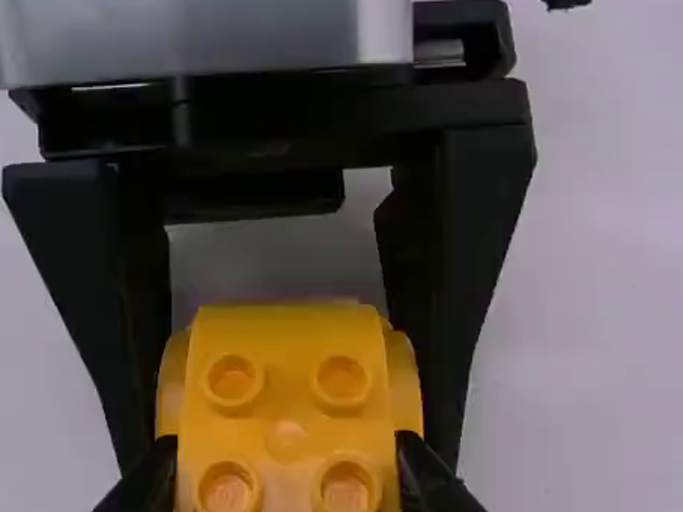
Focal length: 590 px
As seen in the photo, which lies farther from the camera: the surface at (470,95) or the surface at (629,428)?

surface at (629,428)

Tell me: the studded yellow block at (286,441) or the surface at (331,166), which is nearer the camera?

studded yellow block at (286,441)

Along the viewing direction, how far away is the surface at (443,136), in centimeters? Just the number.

10.9

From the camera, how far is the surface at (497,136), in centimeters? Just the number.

10.9

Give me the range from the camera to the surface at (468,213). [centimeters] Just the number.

11.3

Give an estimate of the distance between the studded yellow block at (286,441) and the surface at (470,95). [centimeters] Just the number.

6.8

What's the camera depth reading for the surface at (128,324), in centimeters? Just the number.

11.0

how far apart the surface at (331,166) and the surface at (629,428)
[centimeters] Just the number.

10.2

